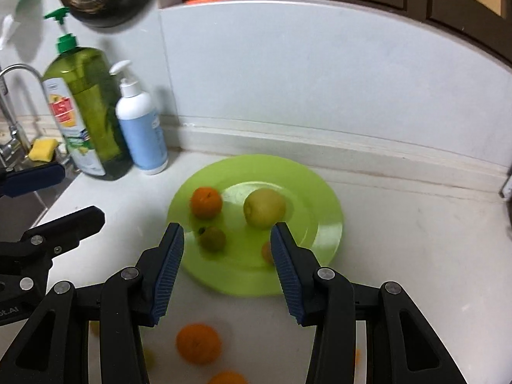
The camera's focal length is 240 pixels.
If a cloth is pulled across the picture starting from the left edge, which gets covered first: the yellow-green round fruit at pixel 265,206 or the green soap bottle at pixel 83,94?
The green soap bottle
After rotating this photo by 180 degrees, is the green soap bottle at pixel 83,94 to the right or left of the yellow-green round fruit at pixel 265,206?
Right
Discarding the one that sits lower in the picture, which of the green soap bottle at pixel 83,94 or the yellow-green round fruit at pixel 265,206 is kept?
The green soap bottle
